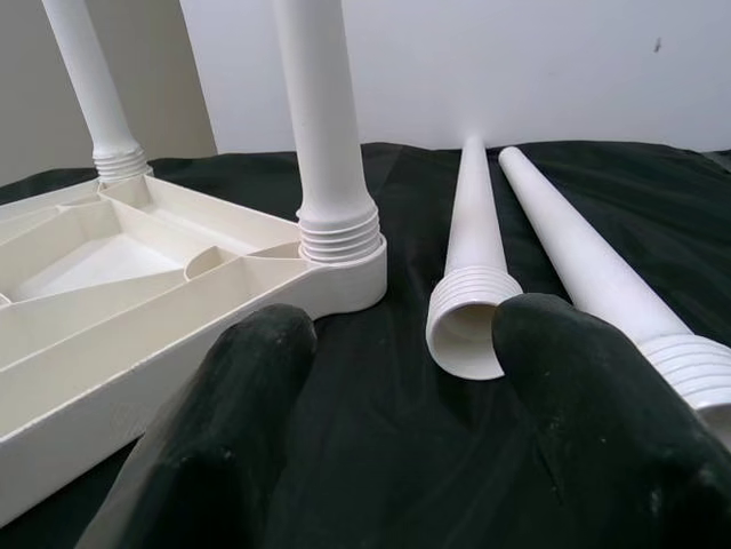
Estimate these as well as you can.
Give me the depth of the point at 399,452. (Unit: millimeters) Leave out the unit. 166
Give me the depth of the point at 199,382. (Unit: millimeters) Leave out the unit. 68
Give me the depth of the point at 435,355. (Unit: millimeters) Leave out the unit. 185
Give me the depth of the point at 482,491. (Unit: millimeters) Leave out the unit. 150
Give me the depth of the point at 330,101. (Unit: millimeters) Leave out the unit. 218
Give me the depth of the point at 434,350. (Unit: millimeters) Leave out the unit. 185
